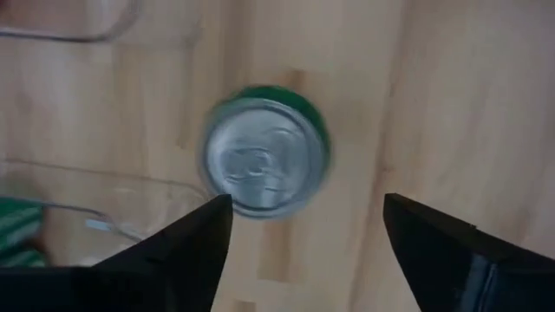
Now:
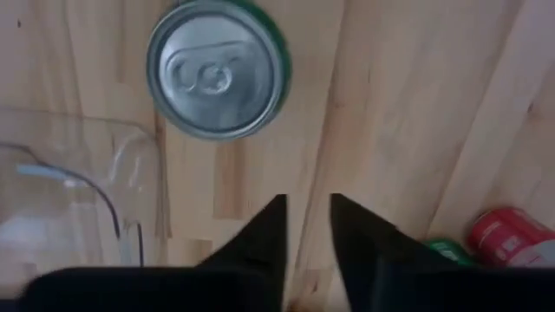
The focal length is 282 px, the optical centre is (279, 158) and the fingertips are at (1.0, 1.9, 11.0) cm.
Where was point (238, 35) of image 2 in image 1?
[281, 125]
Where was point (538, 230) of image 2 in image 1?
out of view
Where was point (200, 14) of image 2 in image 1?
[248, 108]
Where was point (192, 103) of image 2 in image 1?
[238, 187]
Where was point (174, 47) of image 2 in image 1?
[223, 139]
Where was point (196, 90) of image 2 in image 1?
[242, 176]
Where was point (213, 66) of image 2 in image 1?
[258, 154]
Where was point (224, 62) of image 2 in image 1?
[268, 150]
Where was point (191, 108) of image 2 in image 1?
[237, 191]
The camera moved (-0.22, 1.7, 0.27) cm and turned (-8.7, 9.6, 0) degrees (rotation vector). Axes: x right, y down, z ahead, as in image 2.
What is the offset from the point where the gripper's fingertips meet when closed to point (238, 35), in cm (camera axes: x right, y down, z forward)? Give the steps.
Match in image 1: (281, 125)
Lens distortion: small
Corrected for the turn = (281, 125) rotated by (8.7, -9.6, 0) degrees = (233, 80)
Shift in y = 80 - 35 = 45 px
Pixels from centre = 80 - 158 = -78 px
Depth = (focal length · move down - pixels from centre · move ahead) / shift = (282 · 1.7 - (-78) · 0.27) / 45 = (479.4 - (-21.06)) / 45 = 500.46 / 45 = 11.1 cm
Right of the camera = (x - centre x) · depth / focal length = (238 - 279) · 11.1 / 282 = -1.6 cm
Down from the camera = (y - centre y) · depth / focal length = (35 - 158) · 11.1 / 282 = -4.8 cm
Offset = (right, down, depth) - fingertips = (-1.6, -4.8, 11.1) - (1.0, 1.9, 11.0) = (-2.6, -6.7, 0.1) cm
Between the fingers? no
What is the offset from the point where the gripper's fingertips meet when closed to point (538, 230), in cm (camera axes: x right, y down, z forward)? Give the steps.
Match in image 1: out of view, so can't triangulate
Estimated depth ≈ 24.8 cm
Right of the camera ≈ 23.1 cm
Down from the camera ≈ 6.4 cm
Offset = (right, down, depth) - fingertips = (23.1, 6.4, 24.8) - (1.0, 1.9, 11.0) = (22.1, 4.5, 13.8) cm
Between the fingers? no
